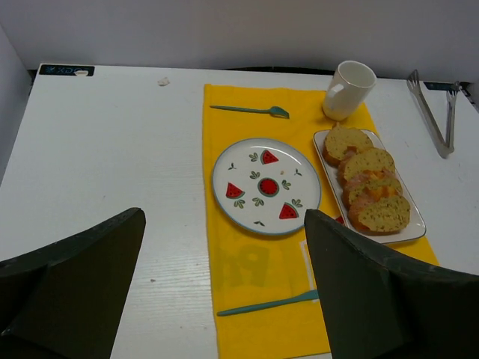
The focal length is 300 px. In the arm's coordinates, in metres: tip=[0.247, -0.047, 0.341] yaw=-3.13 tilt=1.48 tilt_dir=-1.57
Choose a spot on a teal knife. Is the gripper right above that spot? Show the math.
Teal knife: pixel (310, 295)
Going straight down, the gripper lands at: (191, 319)
Gap right in the picture ≈ 0.181 m
Gap up in the picture ≈ 0.040 m
Picture right, in the arm's axes = (cos(yaw), sin(yaw)) = (cos(-3.13), sin(-3.13)) = (-1.000, -0.012)
Picture up, in the arm's axes = (-sin(yaw), cos(yaw)) = (0.012, -1.000)
Move = gap right × picture right + gap up × picture up = 0.181 × (-1.000, -0.012) + 0.040 × (0.012, -1.000) = (-0.181, -0.042) m
New position = tip + move = (0.247, -0.047) + (-0.181, -0.042) = (0.066, -0.089) m
Distance to move = √((-0.181)² + (-0.042)²) = 0.186 m
Lined up (within 0.02 m)? 0.186 ≥ 0.02, so no
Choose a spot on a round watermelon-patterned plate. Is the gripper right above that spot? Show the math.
Round watermelon-patterned plate: pixel (266, 185)
Going straight down, the gripper lands at: (191, 319)
Gap right in the picture ≈ 0.119 m
Gap up in the picture ≈ 0.234 m
Picture right, in the arm's axes = (cos(yaw), sin(yaw)) = (cos(-3.13), sin(-3.13)) = (-1.000, -0.012)
Picture up, in the arm's axes = (-sin(yaw), cos(yaw)) = (0.012, -1.000)
Move = gap right × picture right + gap up × picture up = 0.119 × (-1.000, -0.012) + 0.234 × (0.012, -1.000) = (-0.116, -0.235) m
New position = tip + move = (0.247, -0.047) + (-0.116, -0.235) = (0.131, -0.282) m
Distance to move = √((-0.116)² + (-0.235)²) = 0.262 m
Lined up (within 0.02 m)? 0.262 ≥ 0.02, so no
